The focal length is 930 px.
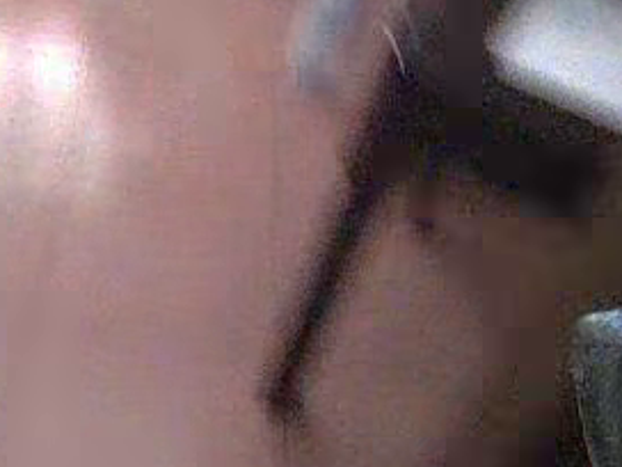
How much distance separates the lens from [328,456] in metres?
1.00

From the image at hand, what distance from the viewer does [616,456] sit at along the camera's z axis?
0.10 metres

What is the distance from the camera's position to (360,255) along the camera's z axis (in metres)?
0.87

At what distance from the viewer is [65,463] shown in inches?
35.89
